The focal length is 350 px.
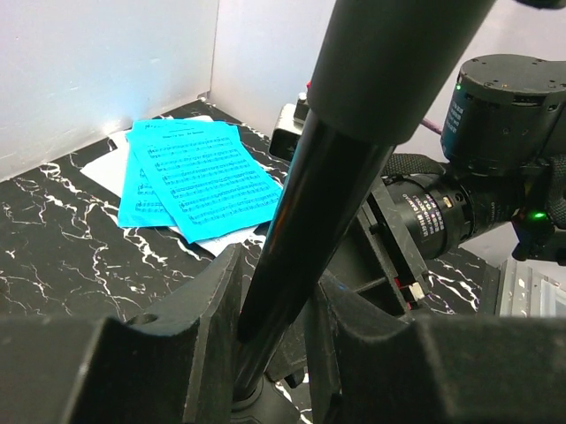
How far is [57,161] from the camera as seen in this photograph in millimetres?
574

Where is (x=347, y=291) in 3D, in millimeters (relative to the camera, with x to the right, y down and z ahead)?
(19, 21, 95)

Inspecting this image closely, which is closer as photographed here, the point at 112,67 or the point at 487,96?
the point at 487,96

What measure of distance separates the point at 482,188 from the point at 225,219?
40.0 centimetres

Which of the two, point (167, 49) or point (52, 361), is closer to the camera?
point (52, 361)

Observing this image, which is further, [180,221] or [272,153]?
[180,221]

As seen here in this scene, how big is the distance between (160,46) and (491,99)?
0.631 m

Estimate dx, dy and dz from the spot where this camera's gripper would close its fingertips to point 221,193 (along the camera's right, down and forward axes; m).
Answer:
(-0.093, -0.056, 0.453)

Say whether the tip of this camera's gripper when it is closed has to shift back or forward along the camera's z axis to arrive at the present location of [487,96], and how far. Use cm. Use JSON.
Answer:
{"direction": "forward", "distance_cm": 3.4}

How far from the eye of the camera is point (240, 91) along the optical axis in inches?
31.09

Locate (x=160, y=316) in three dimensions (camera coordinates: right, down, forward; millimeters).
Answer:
(-25, 22, 74)

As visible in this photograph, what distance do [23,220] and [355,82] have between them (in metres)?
0.560

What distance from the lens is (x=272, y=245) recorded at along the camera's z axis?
9.8 centimetres

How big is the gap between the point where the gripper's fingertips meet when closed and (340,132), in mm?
89

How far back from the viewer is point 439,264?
0.607 meters

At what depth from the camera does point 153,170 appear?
0.606 m

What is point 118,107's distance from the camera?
64.3cm

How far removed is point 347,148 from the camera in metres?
0.071

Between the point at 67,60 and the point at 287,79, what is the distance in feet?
1.287

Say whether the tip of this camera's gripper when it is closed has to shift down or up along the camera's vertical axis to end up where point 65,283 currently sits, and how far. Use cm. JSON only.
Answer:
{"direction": "down", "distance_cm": 6.9}

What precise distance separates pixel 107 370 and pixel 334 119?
0.056 metres

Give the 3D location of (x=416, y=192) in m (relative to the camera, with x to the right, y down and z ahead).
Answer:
(0.089, -0.015, 0.220)

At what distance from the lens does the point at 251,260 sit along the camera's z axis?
0.412ft

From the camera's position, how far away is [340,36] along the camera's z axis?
0.061 metres

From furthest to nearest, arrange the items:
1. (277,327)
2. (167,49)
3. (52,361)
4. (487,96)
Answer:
(167,49) → (487,96) → (277,327) → (52,361)

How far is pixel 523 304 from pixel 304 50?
0.600 m

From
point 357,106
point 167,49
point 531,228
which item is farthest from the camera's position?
point 167,49
